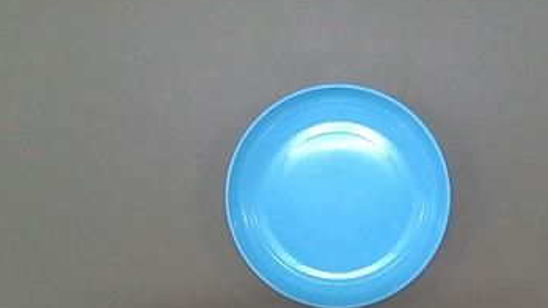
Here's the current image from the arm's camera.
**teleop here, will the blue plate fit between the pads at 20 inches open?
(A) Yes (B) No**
A

